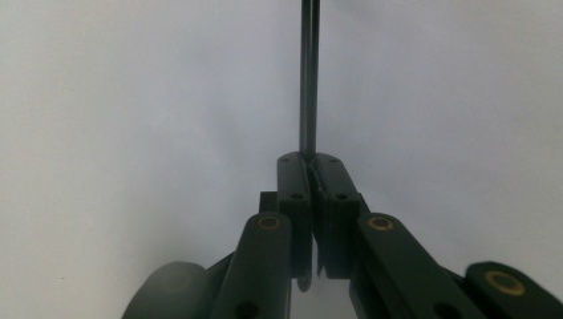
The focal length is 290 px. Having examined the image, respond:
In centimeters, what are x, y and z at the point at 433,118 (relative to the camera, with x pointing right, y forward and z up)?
(6.4, 12.1, 1.7)

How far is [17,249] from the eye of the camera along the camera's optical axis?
16.4 centimetres

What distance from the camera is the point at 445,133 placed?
12.0 cm

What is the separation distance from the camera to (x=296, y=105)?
13.2cm

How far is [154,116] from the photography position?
147 mm

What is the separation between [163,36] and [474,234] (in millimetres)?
170

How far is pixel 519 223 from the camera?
0.373 feet

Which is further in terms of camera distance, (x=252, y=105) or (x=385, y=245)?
(x=252, y=105)

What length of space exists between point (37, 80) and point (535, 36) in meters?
0.244

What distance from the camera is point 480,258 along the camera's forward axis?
0.116m

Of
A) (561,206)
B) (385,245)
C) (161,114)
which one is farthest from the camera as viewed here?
(161,114)

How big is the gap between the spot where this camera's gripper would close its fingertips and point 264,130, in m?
0.036

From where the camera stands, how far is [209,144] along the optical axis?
14.1 centimetres

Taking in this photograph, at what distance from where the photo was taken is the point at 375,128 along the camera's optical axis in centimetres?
12.6

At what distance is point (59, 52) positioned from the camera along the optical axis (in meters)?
0.160

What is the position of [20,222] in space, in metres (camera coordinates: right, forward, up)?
(-0.149, 0.164, -0.036)

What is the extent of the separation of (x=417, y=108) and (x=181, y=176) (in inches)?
4.49

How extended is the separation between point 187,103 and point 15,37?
118mm

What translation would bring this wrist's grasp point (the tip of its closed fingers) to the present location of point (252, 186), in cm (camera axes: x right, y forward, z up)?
(-2.2, 2.4, -0.5)

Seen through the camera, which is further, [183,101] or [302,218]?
[183,101]

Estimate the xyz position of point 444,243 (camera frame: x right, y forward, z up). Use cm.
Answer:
(6.8, 11.9, -3.5)

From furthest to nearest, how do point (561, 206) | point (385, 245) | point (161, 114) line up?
point (161, 114) > point (561, 206) > point (385, 245)

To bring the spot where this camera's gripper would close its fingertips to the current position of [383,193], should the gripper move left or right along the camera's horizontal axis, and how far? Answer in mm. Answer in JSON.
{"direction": "right", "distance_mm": 35}

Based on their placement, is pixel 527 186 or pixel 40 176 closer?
pixel 527 186

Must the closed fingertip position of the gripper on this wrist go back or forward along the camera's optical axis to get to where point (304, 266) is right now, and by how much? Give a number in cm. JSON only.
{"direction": "back", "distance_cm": 3.4}

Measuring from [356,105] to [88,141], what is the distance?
14.1cm

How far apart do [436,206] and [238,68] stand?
108mm
